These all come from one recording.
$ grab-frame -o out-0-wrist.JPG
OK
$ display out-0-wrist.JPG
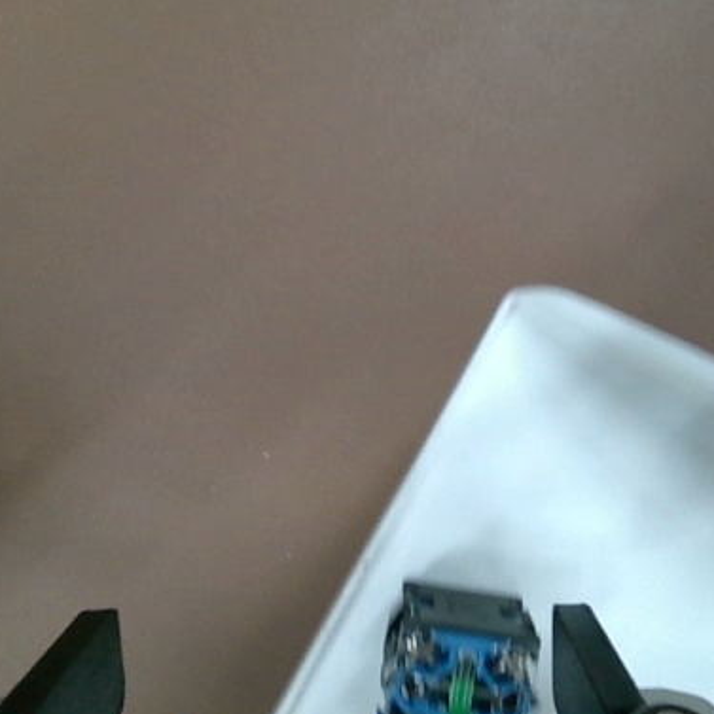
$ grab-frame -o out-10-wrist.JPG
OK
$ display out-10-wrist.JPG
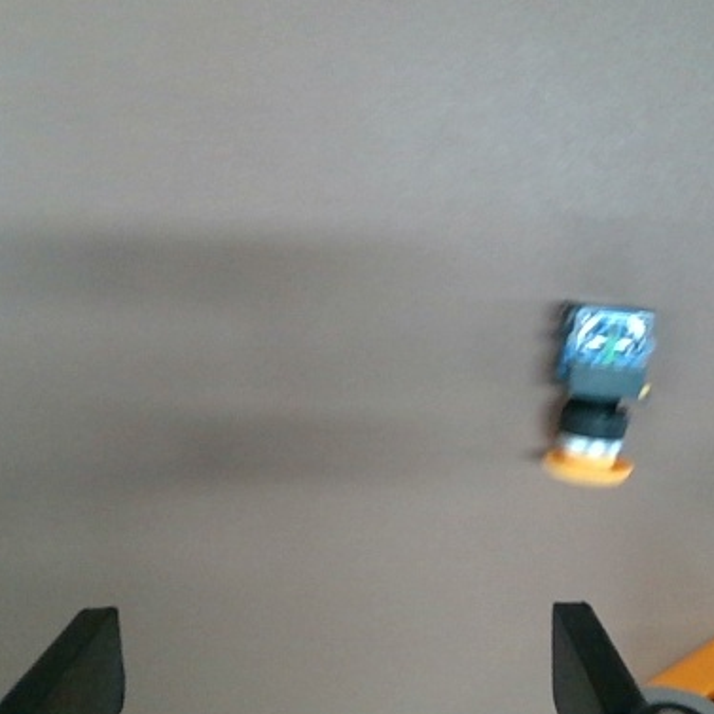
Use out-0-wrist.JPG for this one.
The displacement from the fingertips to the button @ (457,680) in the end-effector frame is three centimetres right, one centimetre down and zero centimetres back.
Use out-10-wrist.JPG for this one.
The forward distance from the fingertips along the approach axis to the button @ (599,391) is sixteen centimetres.
